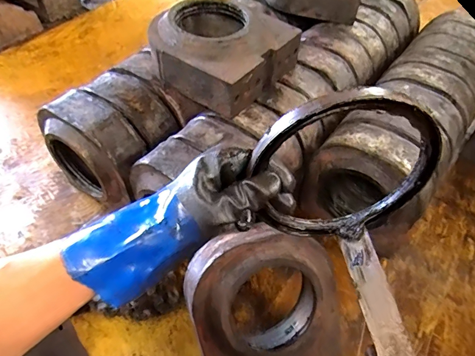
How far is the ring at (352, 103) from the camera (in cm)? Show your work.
Edges: (248, 161), (439, 161)
Actual span ≈ 20.3 cm
Apparent span = 439 - 248 = 191 px
Focal length ≈ 370 px
Distance from the camera = focal length * actual span / apparent span = 370 * 20.3 / 191 = 39.3 cm
